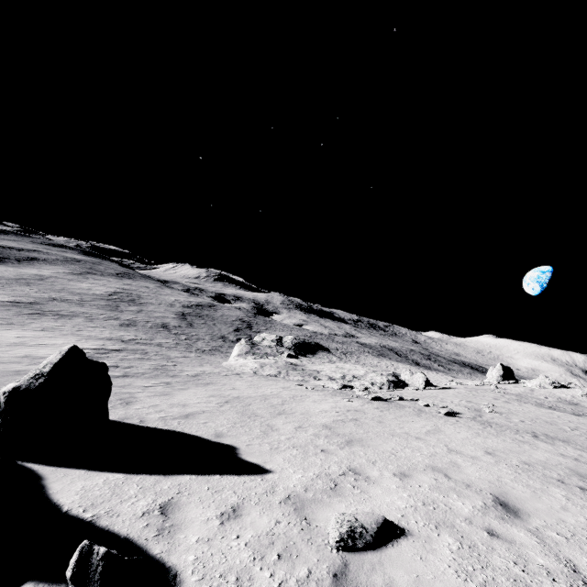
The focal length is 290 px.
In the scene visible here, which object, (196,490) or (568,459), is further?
(568,459)

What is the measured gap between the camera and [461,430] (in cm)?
1188

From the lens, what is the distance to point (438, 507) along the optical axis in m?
5.39

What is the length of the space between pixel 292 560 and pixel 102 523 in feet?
9.26

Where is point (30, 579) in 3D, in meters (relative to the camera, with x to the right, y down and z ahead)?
(-2.67, 2.91, 2.98)

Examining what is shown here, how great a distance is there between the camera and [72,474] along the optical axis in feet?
18.6

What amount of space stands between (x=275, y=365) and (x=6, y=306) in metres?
44.0

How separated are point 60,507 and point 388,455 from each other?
290 inches

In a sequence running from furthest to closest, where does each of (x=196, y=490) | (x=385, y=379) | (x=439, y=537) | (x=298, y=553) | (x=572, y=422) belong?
(x=385, y=379) > (x=572, y=422) > (x=196, y=490) > (x=439, y=537) > (x=298, y=553)

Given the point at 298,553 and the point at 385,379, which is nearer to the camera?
the point at 298,553

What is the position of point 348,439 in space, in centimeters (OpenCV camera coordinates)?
(178, 470, 942)

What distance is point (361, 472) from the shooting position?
6816 millimetres

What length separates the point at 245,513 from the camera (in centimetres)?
480

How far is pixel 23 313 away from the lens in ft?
141

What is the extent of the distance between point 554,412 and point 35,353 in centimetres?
3626

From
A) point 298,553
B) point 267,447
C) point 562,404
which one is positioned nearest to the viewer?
point 298,553

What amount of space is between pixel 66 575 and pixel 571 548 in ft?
21.9

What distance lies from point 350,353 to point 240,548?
76.3 meters

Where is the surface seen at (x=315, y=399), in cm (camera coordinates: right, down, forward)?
(133, 627, 1738)

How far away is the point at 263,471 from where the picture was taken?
6480mm

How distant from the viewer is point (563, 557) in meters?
4.17

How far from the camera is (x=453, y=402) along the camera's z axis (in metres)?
20.2

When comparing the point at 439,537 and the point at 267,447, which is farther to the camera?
the point at 267,447
